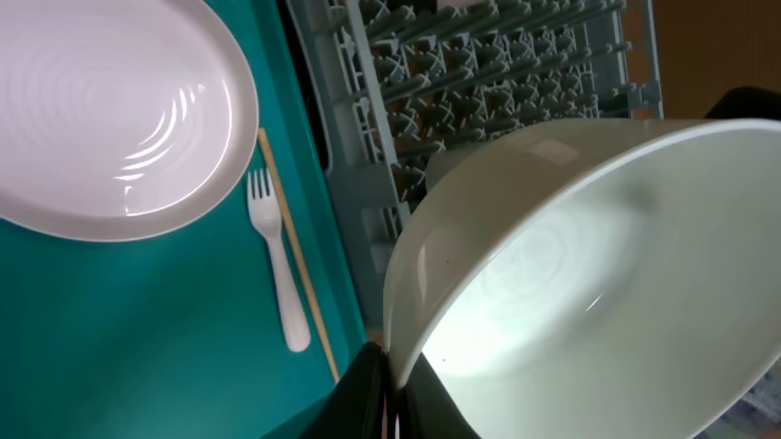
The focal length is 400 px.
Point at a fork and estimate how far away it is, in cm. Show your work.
Position in the image: (261, 195)
Edge pixels: (254, 171), (299, 352)
Size in pixels = √((299 − 254)² + (352 − 171)²) = 187 px
Actual size ≈ 15.9 cm
Depth = focal length × actual size / size in pixels = 400 × 15.9 / 187 = 34.0 cm
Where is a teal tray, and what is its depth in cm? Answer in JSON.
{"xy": [144, 354], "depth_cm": 28.2}
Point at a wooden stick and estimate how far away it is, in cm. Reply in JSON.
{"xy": [261, 132], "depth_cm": 32.1}
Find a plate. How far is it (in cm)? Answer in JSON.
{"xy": [128, 101], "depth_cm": 27.0}
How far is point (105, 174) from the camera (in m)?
0.263
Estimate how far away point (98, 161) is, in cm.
26.0
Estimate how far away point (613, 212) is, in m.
0.130
